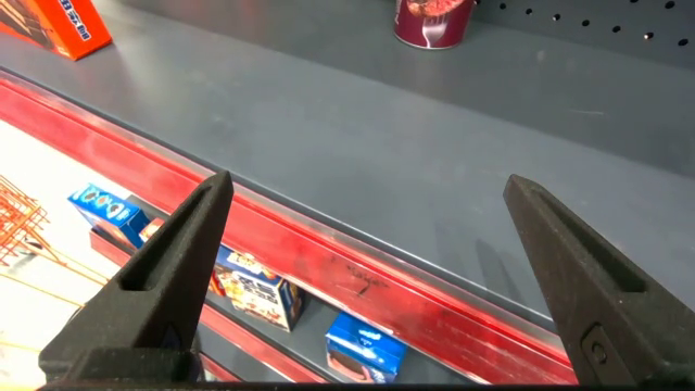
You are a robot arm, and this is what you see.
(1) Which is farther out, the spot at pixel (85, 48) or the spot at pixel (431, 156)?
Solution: spot at pixel (85, 48)
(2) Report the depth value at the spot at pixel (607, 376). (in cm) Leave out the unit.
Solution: 7.4
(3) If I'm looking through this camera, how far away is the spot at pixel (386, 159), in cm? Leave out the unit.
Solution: 21.6
